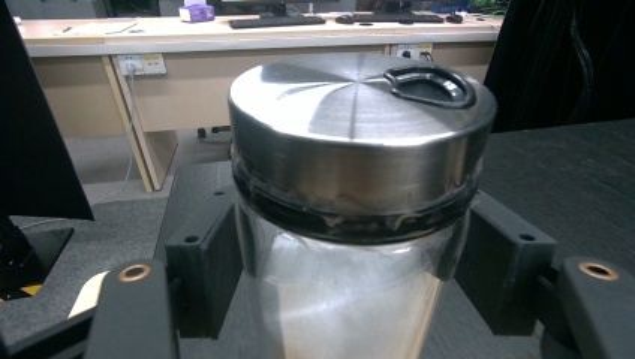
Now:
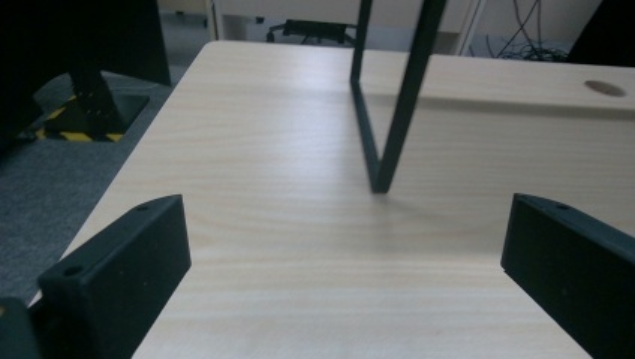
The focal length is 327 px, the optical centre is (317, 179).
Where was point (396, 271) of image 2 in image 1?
out of view
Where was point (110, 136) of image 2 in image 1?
[26, 290]
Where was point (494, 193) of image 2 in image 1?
out of view
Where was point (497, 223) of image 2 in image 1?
out of view
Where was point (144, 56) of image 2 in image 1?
[60, 196]
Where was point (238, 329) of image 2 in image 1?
out of view
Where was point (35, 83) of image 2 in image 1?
out of view
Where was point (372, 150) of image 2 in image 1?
out of view
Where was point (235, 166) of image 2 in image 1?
out of view
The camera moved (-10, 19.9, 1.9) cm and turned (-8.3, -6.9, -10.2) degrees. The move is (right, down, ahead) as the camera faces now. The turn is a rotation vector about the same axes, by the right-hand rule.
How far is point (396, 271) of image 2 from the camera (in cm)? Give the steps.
Match in image 1: out of view, so can't triangulate
Depth ≈ 20.9 cm
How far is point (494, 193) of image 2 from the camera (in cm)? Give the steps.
Match in image 1: out of view, so can't triangulate
Depth ≈ 27.4 cm
